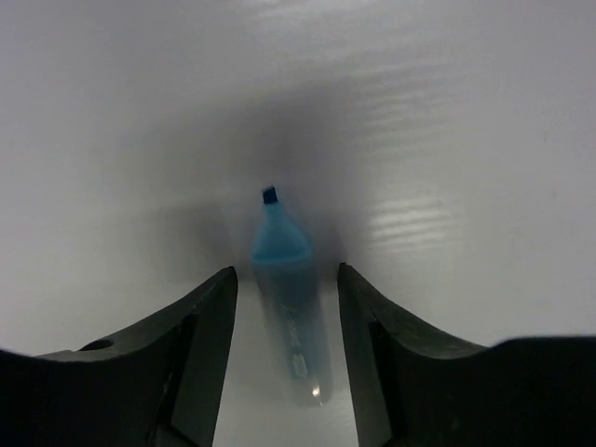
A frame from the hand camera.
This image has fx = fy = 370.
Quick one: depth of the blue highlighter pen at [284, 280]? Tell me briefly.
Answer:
The estimated depth of the blue highlighter pen at [284, 280] from the camera is 145 mm.
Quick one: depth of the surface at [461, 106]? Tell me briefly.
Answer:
The estimated depth of the surface at [461, 106] from the camera is 127 mm.
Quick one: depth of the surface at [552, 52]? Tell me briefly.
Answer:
The estimated depth of the surface at [552, 52] from the camera is 120 mm.
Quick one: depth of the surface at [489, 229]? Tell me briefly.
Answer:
The estimated depth of the surface at [489, 229] from the camera is 147 mm.
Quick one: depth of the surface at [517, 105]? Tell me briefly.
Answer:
The estimated depth of the surface at [517, 105] from the camera is 127 mm.
